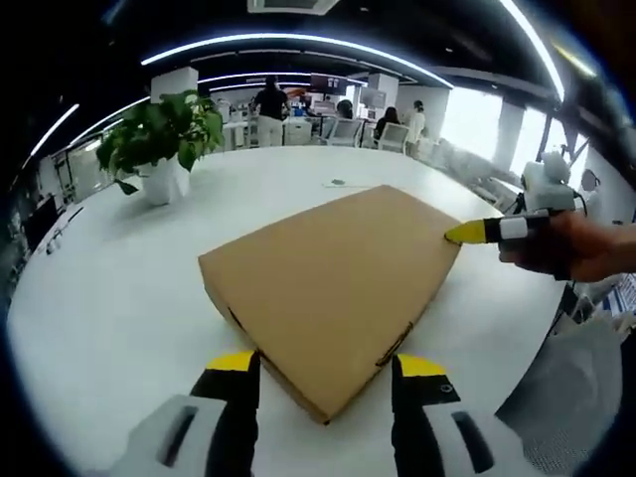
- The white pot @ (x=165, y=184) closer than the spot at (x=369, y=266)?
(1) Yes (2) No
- (2)
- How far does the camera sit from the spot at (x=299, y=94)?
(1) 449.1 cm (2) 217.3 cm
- (1)
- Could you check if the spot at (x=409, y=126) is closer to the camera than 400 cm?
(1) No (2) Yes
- (2)
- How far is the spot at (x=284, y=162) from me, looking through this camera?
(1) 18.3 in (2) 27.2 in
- (2)
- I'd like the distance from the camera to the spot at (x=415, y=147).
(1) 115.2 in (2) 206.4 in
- (1)
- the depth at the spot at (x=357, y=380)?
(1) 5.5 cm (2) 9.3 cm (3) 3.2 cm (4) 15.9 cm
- (2)
